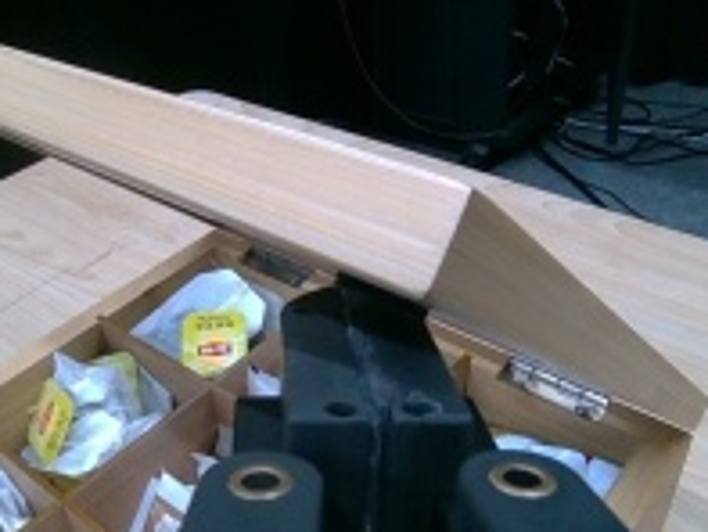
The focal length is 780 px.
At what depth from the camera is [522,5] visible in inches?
73.79

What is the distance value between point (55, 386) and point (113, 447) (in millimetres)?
42

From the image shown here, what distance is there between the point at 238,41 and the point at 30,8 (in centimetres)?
49.5

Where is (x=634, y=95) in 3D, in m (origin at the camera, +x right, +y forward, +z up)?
(0.786, 2.316, 0.482)

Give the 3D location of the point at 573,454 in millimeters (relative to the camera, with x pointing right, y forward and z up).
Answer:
(73, 268, -64)

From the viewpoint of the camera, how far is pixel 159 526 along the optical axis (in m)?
0.26

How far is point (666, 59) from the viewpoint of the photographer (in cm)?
235.0

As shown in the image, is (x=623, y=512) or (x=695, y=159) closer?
(x=623, y=512)

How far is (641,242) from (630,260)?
0.02m

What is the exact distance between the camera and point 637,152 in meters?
2.04

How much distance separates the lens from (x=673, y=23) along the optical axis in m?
2.29

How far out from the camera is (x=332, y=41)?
1.77m

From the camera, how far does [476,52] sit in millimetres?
1768

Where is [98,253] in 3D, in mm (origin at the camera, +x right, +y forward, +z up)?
(-169, 503, 8)

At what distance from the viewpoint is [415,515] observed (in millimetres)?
78

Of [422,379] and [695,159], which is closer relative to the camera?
[422,379]

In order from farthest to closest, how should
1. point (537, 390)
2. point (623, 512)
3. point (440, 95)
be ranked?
point (440, 95) > point (537, 390) > point (623, 512)

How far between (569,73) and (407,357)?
2.19m

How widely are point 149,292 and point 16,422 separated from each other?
0.08 metres

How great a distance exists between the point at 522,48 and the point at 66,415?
1.81 metres

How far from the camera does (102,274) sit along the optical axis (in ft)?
1.59

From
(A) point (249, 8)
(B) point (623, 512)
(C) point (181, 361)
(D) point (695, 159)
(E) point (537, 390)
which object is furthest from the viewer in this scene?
(D) point (695, 159)

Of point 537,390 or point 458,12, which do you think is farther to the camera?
point 458,12
